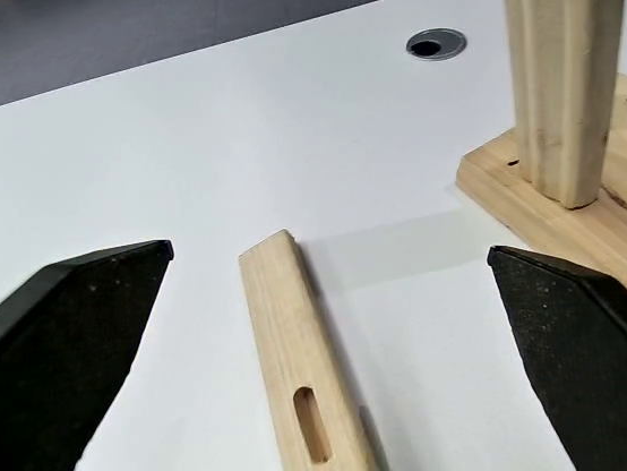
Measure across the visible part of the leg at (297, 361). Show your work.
Actual size ≈ 3.6 cm
Edges: (263, 374), (333, 349)
Size in pixels = sqrt((333 - 263)^2 + (374 - 349)^2) = 74 px
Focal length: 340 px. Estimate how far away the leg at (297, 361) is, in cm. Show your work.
Depth = focal length * actual size / size in pixels = 340 * 3.6 / 74 = 16.5 cm
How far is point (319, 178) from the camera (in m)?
0.256
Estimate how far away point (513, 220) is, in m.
0.195
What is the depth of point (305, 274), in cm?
19.9
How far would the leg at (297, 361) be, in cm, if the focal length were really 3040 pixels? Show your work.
Depth = focal length * actual size / size in pixels = 3040 * 3.6 / 74 = 147.9 cm
